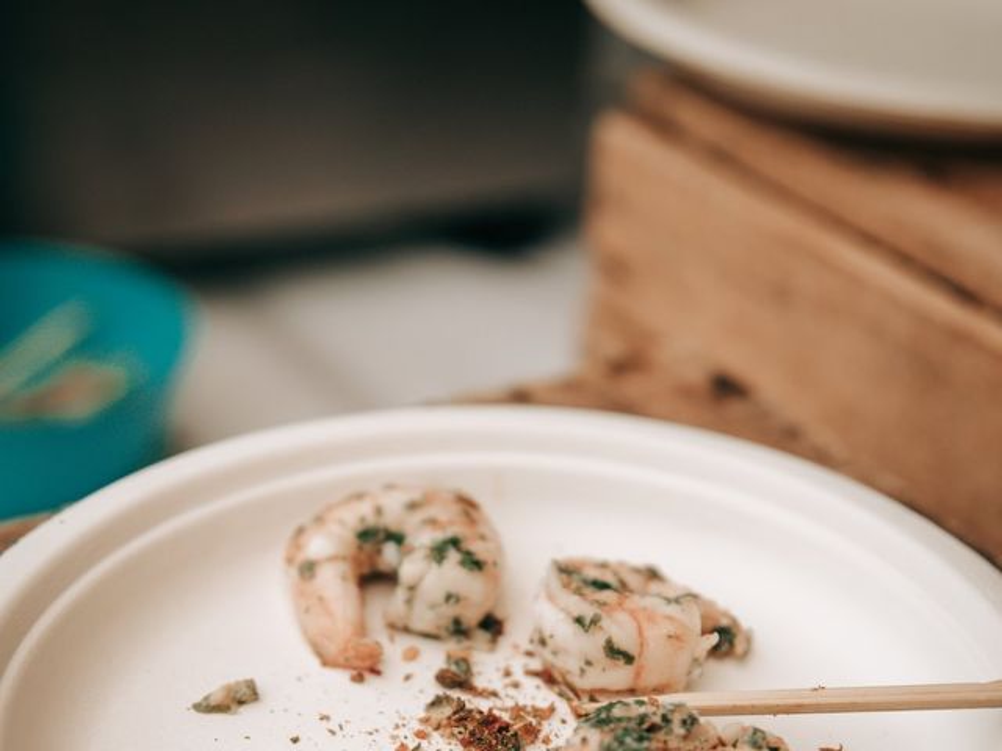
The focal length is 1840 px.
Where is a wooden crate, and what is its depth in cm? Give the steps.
Pixel: (808, 294)
Edges: (597, 140), (1001, 431)
Size in the image = sqrt((1001 - 597)^2 + (431 - 140)^2) = 498 px
True size: about 15.0 cm
Depth = focal length * true size / size in the image = 1840 * 15.0 / 498 = 55.4 cm
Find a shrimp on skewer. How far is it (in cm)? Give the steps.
Pixel: (404, 549)
Edges: (293, 593), (500, 545)
Size in the image = sqrt((500 - 293)^2 + (593 - 545)^2) = 212 px
True size: about 4.4 cm
Depth = focal length * true size / size in the image = 1840 * 4.4 / 212 = 38.2 cm
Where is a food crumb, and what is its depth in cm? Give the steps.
Pixel: (227, 697)
Edges: (191, 707), (255, 687)
Size in the image = sqrt((255 - 191)^2 + (707 - 687)^2) = 67 px
True size: about 1.3 cm
Depth = focal length * true size / size in the image = 1840 * 1.3 / 67 = 35.7 cm
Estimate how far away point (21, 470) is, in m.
0.597
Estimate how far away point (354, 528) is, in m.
0.389
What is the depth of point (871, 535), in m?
0.390
